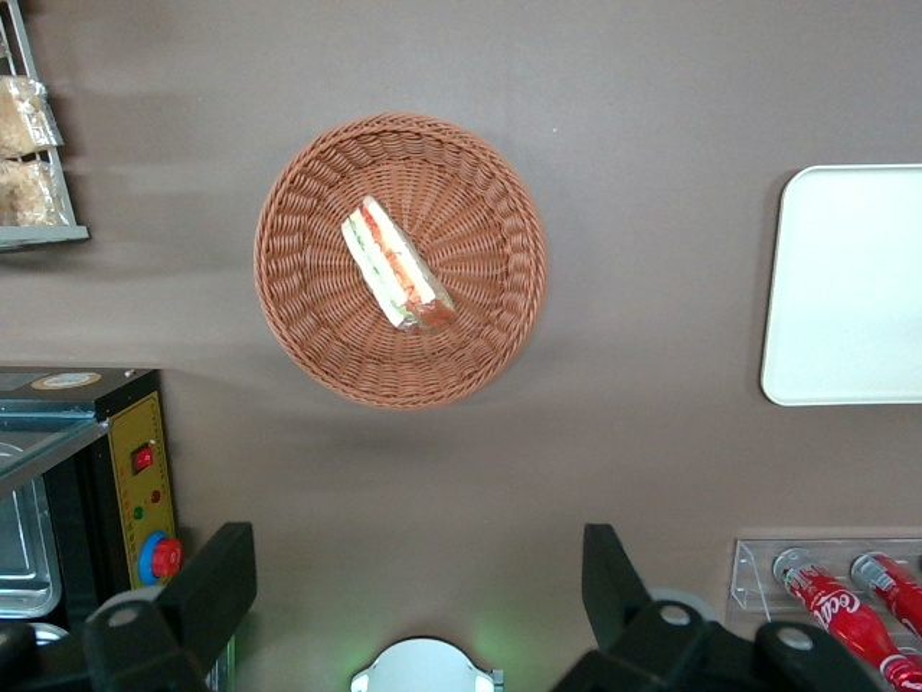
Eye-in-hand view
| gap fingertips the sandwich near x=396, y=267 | 38 cm |
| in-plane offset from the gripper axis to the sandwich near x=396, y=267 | 5 cm to the left, then 7 cm up |
